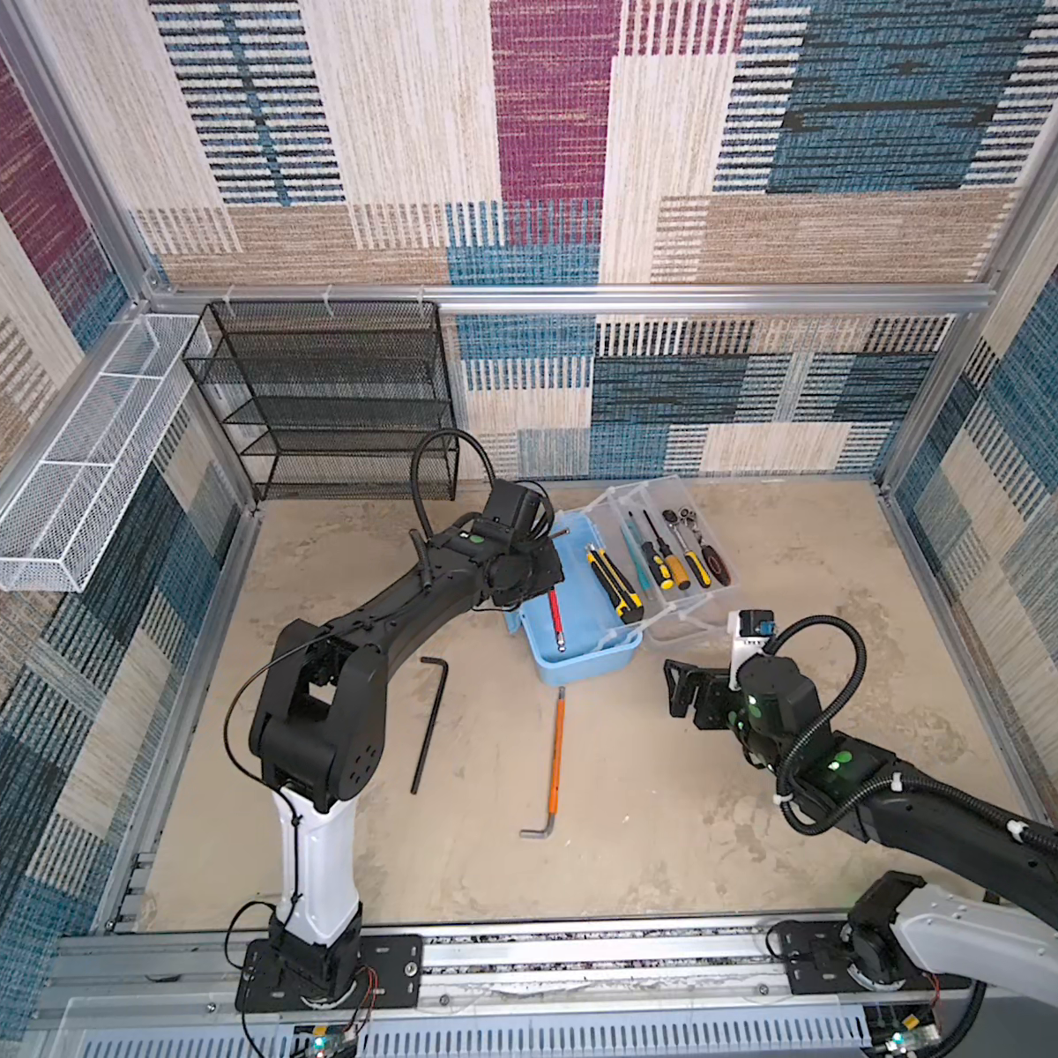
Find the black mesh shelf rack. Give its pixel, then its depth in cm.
(318, 398), 112.6 cm
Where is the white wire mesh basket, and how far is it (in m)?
(59, 520), 0.727 m
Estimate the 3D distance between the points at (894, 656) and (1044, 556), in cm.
23.5
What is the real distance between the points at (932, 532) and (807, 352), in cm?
38.6
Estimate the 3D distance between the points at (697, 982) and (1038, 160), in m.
1.08
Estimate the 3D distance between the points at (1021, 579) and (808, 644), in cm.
29.7
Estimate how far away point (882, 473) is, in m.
1.25
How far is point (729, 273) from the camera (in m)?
0.97
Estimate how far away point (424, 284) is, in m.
0.96
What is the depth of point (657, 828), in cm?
84.7
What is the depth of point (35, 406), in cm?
76.1
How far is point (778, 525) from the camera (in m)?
1.18
